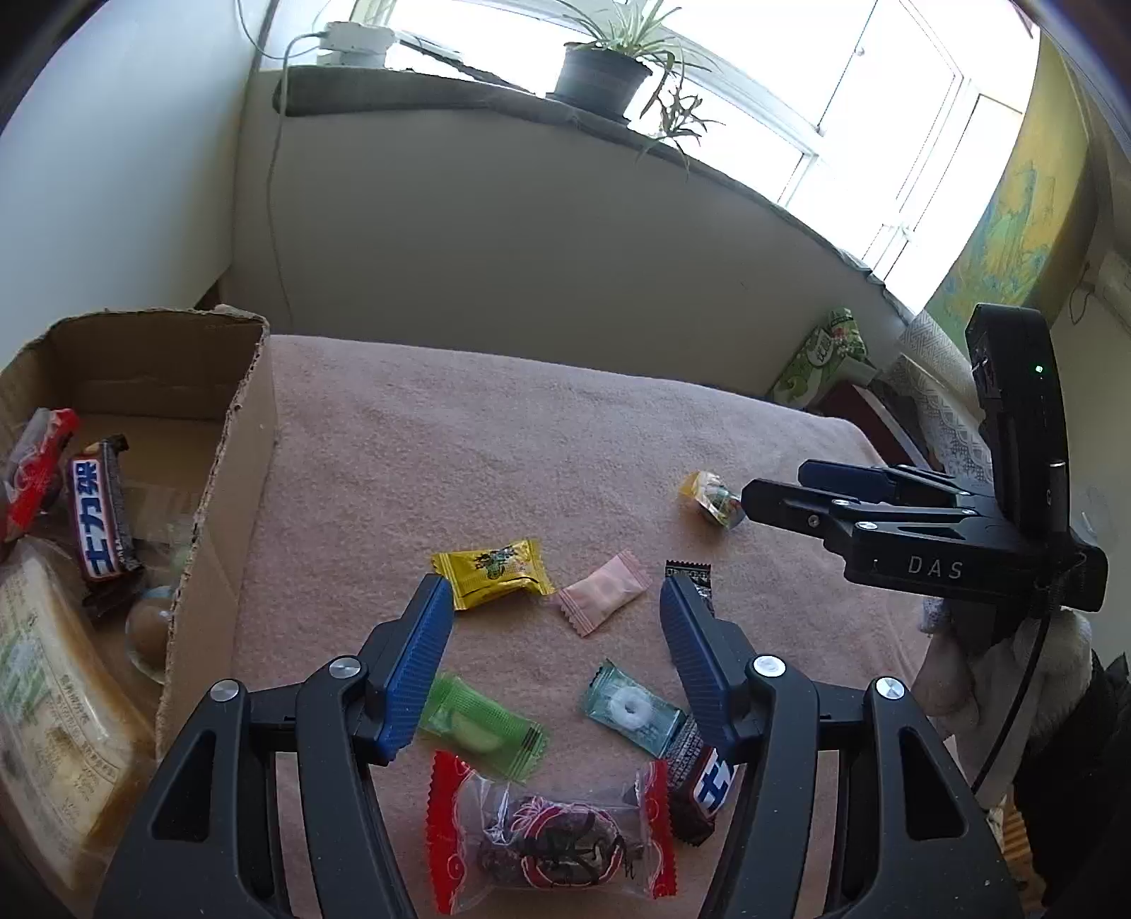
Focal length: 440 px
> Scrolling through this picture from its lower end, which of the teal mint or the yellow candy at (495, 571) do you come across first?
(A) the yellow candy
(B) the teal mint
B
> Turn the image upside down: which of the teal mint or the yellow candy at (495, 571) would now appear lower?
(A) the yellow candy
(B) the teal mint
A
